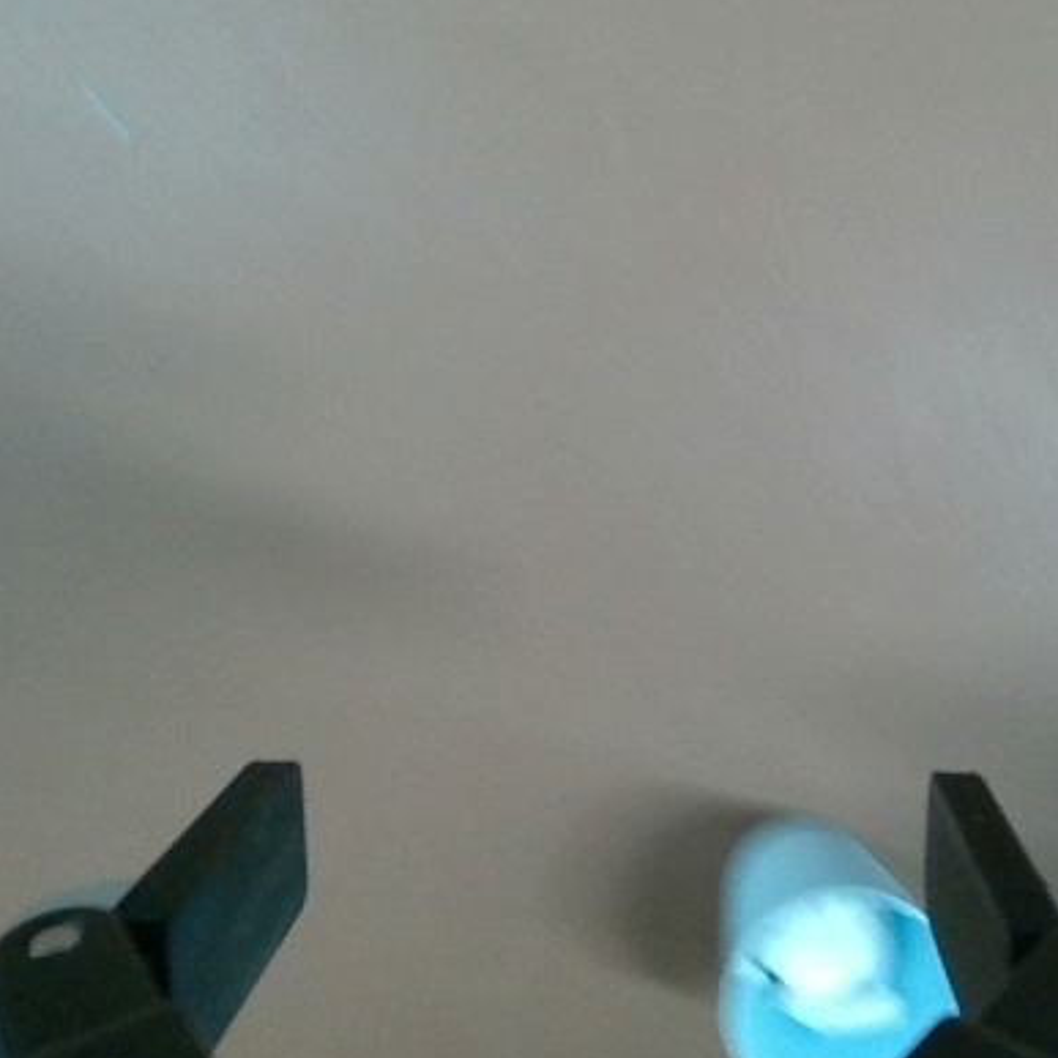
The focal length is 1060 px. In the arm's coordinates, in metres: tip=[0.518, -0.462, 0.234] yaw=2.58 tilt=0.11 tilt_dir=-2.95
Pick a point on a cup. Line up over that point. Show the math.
Cup: at (816, 980)
Spot straight below the gripper: (609, 583)
Error right in the picture ~ 0.071 m
Error up in the picture ~ -0.139 m
Picture right, in the arm's axes = (cos(yaw), sin(yaw)) = (cos(2.58), sin(2.58)) = (-0.846, 0.533)
Picture up, in the arm's axes = (-sin(yaw), cos(yaw)) = (-0.533, -0.846)
Move = error right * picture right + error up * picture up = 0.071 * (-0.846, 0.533) + (-0.139) * (-0.533, -0.846) = (0.014, 0.155) m
Target = tip + move = (0.518, -0.462) + (0.014, 0.155) = (0.532, -0.307) m
Distance to move = sqrt(0.014**2 + 0.155**2) = 0.156 m
Lined up to begin with (within 0.02 m)? 0.156 >= 0.02, so no
